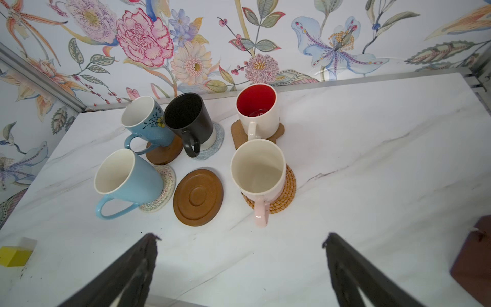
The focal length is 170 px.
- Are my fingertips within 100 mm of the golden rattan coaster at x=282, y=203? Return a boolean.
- false
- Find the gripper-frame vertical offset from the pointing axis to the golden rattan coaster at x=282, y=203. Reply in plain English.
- Move the gripper 138 mm down.
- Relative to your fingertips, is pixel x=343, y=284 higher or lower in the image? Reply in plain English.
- In the image, pixel x=343, y=284 appears lower than the fingertips.
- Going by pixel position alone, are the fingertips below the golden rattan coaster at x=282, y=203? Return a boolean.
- True.
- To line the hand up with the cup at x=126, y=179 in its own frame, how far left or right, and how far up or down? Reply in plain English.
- Move 197 mm left and 91 mm down.
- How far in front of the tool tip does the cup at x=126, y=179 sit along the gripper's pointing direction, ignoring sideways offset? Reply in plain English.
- About 177 mm along the axis.
